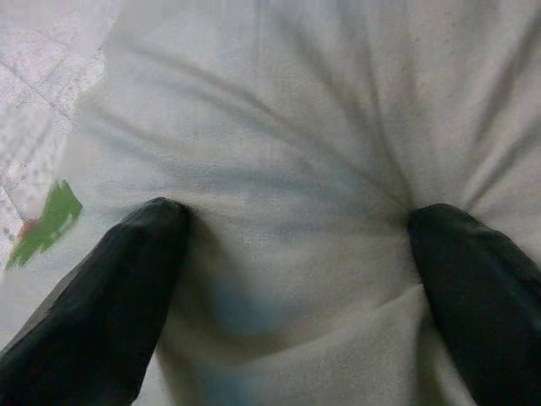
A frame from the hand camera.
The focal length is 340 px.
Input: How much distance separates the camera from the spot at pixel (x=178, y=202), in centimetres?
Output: 9.5 centimetres from the camera.
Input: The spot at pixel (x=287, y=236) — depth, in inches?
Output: Its depth is about 3.6 inches.
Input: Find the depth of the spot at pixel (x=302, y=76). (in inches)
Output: Roughly 3.8 inches from the viewpoint.
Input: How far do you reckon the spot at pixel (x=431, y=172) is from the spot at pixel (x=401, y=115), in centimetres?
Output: Best guess: 1.8 centimetres.
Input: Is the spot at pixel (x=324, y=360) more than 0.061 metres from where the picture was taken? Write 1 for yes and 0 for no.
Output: 1
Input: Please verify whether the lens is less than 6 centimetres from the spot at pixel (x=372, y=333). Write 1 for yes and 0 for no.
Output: 0
